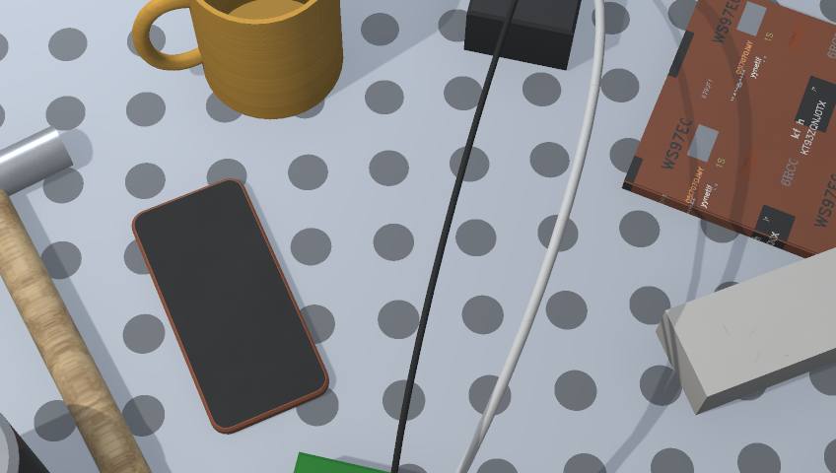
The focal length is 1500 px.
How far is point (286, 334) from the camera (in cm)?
86.6
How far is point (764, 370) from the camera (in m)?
0.833
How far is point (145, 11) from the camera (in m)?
0.855
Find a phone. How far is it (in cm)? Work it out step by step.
Pixel: (230, 305)
Endpoints: (172, 328), (286, 281)
Apparent size = sqrt((286 - 172)**2 + (328 - 281)**2) = 123 px
Actual size ~ 7.1 cm
Distance = focal length * actual size / apparent size = 1500 * 7.1 / 123 = 86.6 cm
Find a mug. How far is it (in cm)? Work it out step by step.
Pixel: (255, 51)
Endpoints: (143, 59), (342, 59)
Apparent size = 342 - 143 = 199 px
Actual size ~ 12.1 cm
Distance = focal length * actual size / apparent size = 1500 * 12.1 / 199 = 91.2 cm
